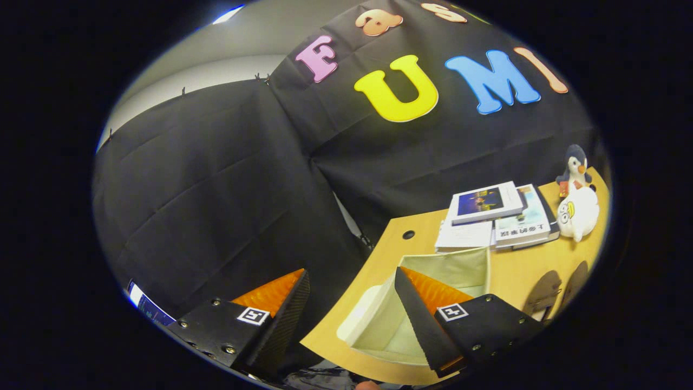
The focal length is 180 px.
1. Is it the point at (348,315) or the storage box at (449,265) that's farther from the camera?
point at (348,315)
2. How much distance lies between the storage box at (449,265) and the point at (458,244), point to point, in cm? Leave out the unit.
13.4
3. Work out how far the point at (313,100) is from the camera's viewpoint. I need it in cm. Leave out the unit.
78.6
4. Tell me the distance from the camera to the point at (358,186). I need it in cm. Leave out the unit.
96.0
5. i need the depth for the point at (426,172)
I need it in cm. Leave out the unit.
73.9
6. Determine whether the point at (332,108) or the point at (239,153) is closer to the camera.
point at (239,153)
7. How far does the point at (458,244) lie from the point of view of this shot, in cm? Leave out the unit.
40.2
